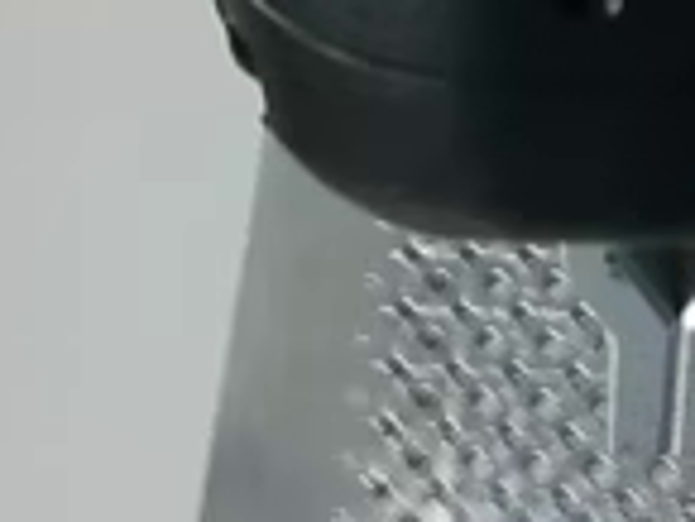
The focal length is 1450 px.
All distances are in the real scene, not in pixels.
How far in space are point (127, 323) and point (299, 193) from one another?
80 mm

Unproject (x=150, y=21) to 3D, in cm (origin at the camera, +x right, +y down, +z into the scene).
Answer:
(-7.5, -9.3, 59.0)

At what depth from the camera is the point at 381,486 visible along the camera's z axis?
467 millimetres

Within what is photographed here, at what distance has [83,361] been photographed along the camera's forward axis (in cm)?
53.8

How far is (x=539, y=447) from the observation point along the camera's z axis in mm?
452

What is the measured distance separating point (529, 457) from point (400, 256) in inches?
3.37

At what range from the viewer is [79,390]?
53.4cm

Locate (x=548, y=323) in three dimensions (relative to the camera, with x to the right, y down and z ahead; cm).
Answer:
(6.5, 2.0, 46.6)

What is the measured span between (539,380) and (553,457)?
0.085 feet

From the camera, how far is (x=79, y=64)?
0.594 metres

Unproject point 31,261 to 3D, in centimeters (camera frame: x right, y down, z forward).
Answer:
(-11.6, 0.1, 56.4)

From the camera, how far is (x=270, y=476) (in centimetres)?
48.2

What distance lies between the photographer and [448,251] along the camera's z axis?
49.0 centimetres

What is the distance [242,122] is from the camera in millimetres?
553

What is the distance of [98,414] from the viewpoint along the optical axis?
0.527 m
